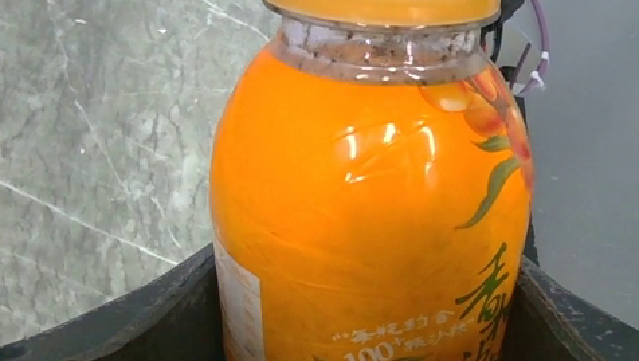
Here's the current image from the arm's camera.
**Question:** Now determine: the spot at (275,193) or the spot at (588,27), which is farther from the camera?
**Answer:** the spot at (588,27)

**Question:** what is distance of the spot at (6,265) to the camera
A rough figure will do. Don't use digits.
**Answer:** forty-two centimetres

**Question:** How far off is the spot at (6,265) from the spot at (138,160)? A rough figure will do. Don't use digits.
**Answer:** twelve centimetres

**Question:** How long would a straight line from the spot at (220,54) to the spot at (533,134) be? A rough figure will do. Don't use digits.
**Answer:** thirty centimetres

